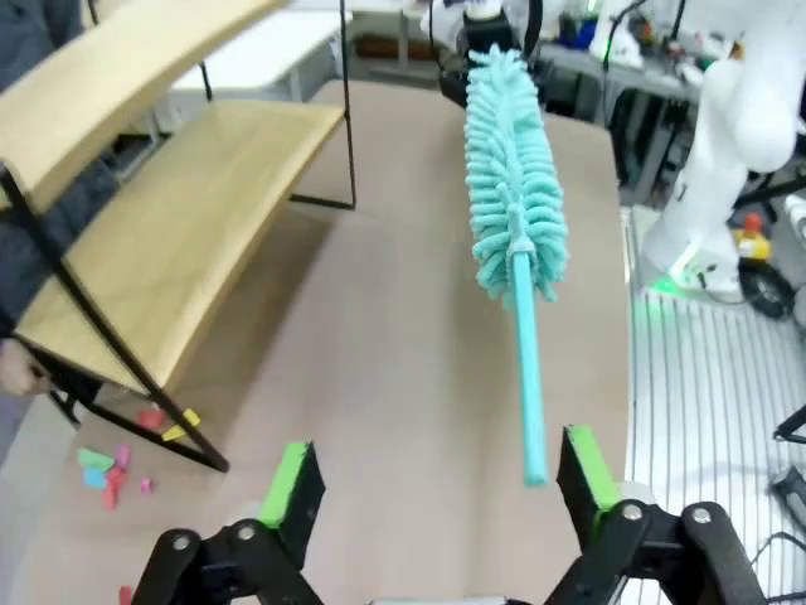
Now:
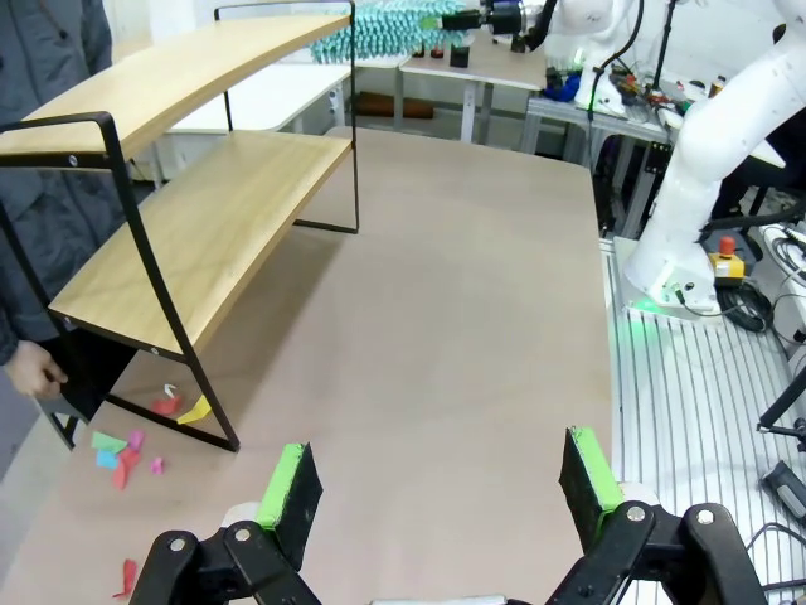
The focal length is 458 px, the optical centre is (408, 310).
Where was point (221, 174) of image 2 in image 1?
[196, 158]
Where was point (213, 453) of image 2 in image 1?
[202, 473]
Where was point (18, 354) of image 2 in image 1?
[4, 353]
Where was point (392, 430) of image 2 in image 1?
[390, 447]
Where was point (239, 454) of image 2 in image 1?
[229, 474]
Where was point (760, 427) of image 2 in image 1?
[777, 435]
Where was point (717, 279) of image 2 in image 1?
[740, 259]
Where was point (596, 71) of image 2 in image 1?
[612, 20]
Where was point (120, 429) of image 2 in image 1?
[106, 444]
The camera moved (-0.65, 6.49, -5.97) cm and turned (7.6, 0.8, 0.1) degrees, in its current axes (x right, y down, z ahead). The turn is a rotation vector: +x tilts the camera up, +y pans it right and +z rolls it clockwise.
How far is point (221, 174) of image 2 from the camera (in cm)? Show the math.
In image 1: (196, 158)
Lens distortion: too large to triangulate
Depth ≈ 53.3 cm
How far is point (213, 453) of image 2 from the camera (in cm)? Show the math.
In image 1: (202, 473)
Lens distortion: too large to triangulate
Depth ≈ 44.2 cm
